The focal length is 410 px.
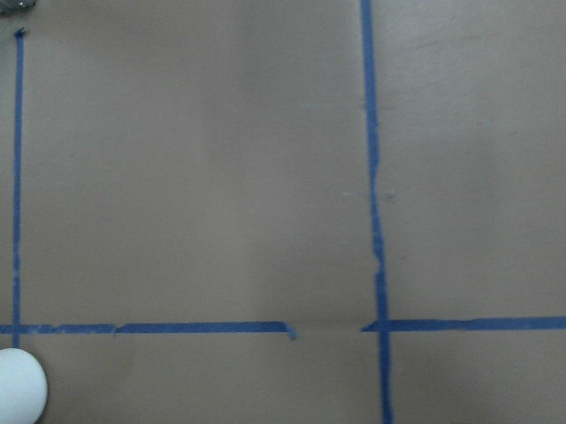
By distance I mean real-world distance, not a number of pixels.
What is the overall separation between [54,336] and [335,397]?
30.4 cm

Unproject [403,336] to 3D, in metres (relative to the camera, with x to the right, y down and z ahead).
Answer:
(0.104, 0.110, 0.354)

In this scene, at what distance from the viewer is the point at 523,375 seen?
33.0 centimetres

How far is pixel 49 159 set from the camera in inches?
18.11

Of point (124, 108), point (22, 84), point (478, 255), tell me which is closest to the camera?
point (478, 255)

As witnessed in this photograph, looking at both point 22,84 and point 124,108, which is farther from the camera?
point 22,84

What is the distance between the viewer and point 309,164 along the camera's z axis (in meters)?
0.39

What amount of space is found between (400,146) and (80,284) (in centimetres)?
35.6

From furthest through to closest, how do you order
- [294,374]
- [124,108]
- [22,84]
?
[22,84]
[124,108]
[294,374]

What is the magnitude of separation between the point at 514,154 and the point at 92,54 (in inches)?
17.46

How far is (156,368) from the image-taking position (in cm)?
40.7

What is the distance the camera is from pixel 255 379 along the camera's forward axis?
38.2cm

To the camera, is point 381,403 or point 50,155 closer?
point 381,403

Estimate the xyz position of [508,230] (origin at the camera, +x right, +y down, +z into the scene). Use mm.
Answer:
(188, 16, 342)

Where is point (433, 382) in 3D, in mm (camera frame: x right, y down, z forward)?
(127, 145, 346)

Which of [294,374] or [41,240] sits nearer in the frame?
[294,374]

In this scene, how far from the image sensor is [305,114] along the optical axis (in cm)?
39.2

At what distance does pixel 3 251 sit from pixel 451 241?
1.569 feet

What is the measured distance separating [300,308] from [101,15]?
391 millimetres

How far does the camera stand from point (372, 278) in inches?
14.35

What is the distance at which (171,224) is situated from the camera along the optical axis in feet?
1.37

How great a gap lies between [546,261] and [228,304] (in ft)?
0.91

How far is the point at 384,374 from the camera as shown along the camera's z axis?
356 mm
